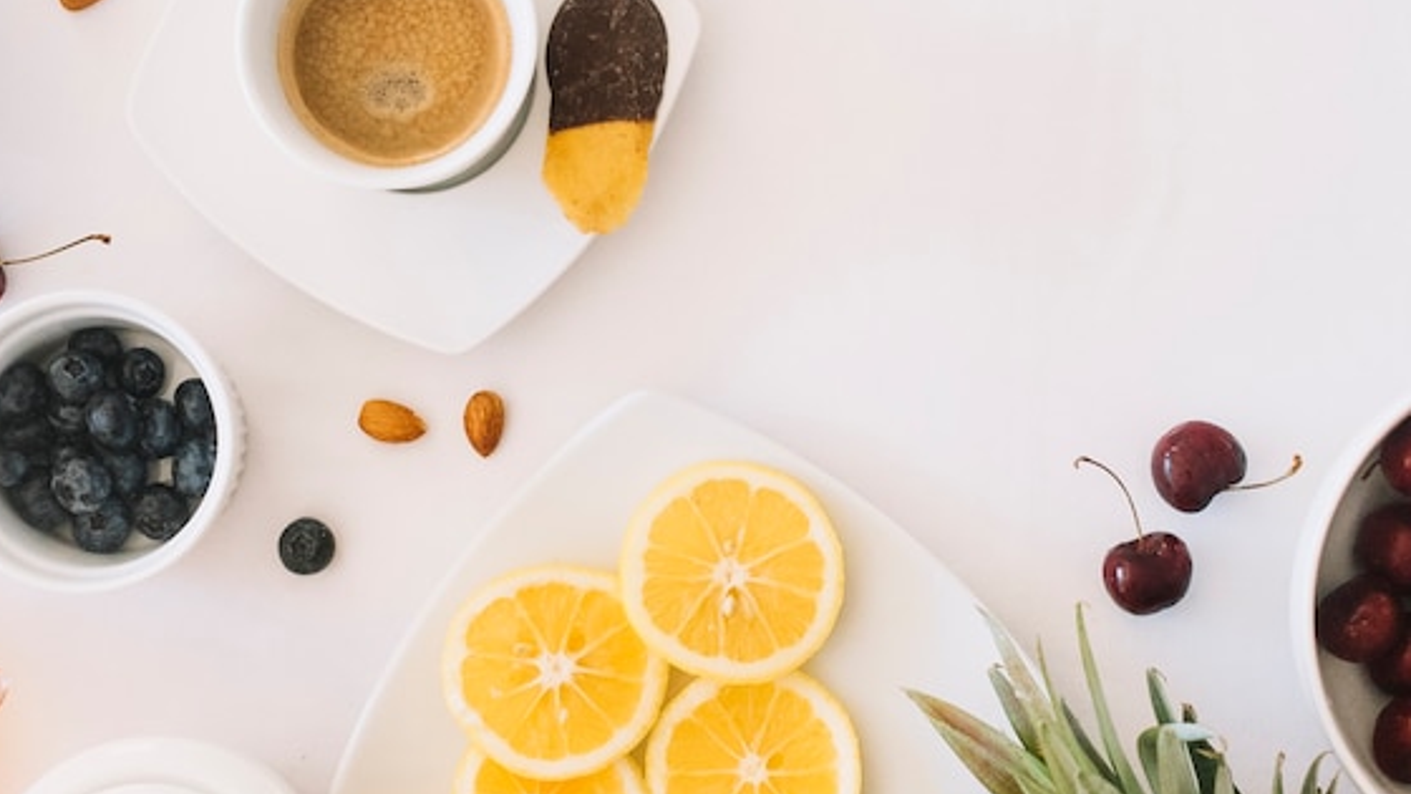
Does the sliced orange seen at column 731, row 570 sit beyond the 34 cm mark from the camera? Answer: yes
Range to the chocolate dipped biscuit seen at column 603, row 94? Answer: Depth: 75.5 cm.
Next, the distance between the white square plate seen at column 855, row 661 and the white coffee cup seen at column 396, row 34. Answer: Best guess: 22.9 cm.
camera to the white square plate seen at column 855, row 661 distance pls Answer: 77.0 cm or so.
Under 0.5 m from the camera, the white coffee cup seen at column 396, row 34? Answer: no
